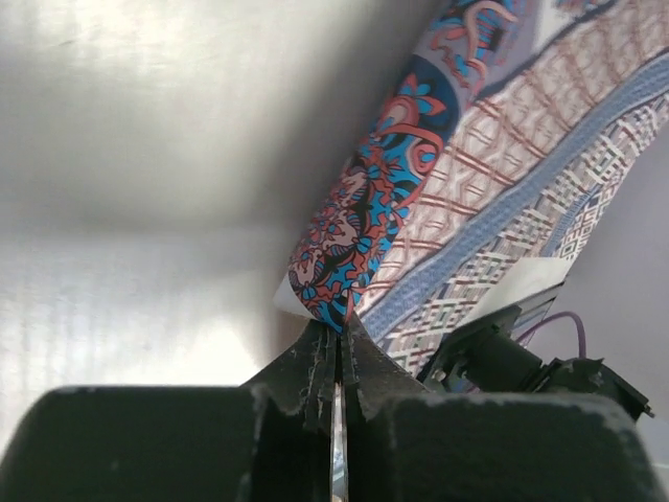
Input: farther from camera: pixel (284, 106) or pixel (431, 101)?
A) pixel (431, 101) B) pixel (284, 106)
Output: A)
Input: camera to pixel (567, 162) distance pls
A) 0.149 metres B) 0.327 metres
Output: B)
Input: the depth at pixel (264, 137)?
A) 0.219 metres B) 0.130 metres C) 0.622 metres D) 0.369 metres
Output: B)
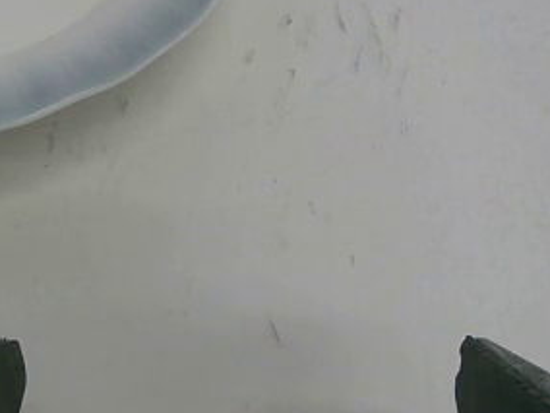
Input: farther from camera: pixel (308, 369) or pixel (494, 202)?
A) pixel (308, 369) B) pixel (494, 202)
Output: B)
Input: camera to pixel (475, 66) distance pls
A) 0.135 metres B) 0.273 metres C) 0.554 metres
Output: B)
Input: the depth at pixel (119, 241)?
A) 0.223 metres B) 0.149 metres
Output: A)
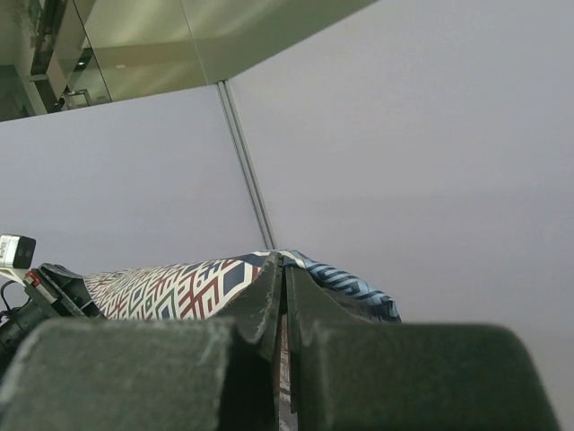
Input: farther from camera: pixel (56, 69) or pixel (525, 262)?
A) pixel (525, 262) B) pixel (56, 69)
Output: B)
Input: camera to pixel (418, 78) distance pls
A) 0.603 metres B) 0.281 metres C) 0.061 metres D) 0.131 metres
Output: A)
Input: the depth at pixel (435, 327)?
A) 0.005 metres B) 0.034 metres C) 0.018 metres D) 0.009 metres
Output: B)
